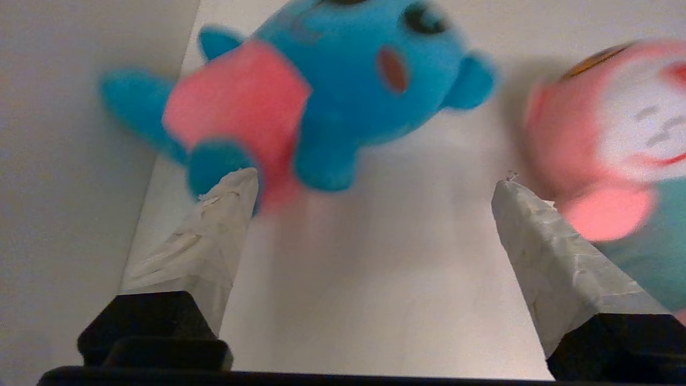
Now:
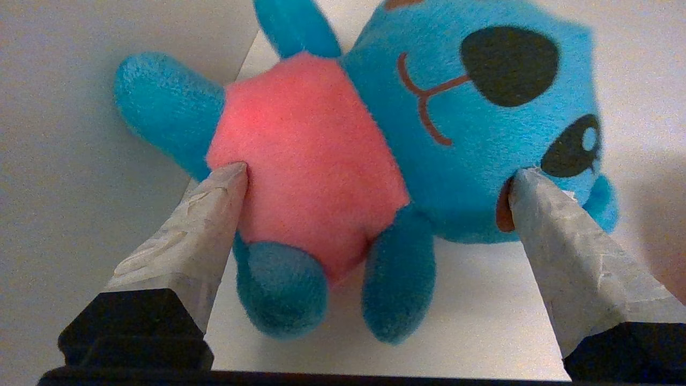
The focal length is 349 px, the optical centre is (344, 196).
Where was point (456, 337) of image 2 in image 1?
[372, 221]
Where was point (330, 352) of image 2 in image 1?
[285, 246]
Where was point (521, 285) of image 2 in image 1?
[413, 180]
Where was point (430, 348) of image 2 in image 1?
[355, 231]
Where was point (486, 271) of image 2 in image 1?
[389, 175]
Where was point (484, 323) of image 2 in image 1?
[390, 209]
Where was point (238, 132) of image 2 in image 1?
[190, 98]
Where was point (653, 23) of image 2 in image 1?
out of view
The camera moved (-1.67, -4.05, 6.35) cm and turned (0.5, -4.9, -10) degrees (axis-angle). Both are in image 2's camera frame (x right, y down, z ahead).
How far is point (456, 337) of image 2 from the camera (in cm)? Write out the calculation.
Same point in image 1: (372, 221)
Lens distortion: small
Without the rotation = (372, 221) rotated by (-0.5, 4.9, 10) degrees = (397, 231)
Disparity in y = 231 - 337 = -106 px
Pixels from centre = 231 - 196 = 35 px
Depth = (focal length × move down - pixels from centre × move ahead) / disparity = (349 × (-4.05) - 35 × 6.35) / (-106) = (-1413.45 - 222.25) / (-106) = -1635.7 / (-106) = 15.4 cm
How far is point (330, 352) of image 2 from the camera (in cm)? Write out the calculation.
Same point in image 1: (285, 246)
Lens distortion: small
Without the rotation = (285, 246) rotated by (-0.5, 4.9, 10) degrees = (307, 240)
Disparity in y = 240 - 352 = -112 px
Pixels from centre = 240 - 196 = 44 px
Depth = (focal length × move down - pixels from centre × move ahead) / disparity = (349 × (-4.05) - 44 × 6.35) / (-112) = (-1413.45 - 279.4) / (-112) = -1692.85 / (-112) = 15.1 cm
